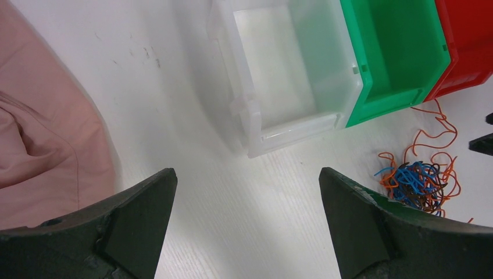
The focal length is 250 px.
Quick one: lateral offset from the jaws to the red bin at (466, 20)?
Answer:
right 12.1 inches
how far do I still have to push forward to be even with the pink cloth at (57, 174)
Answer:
about 1.4 inches
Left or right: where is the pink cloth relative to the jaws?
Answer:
left
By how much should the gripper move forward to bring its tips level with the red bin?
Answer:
about 10.7 inches
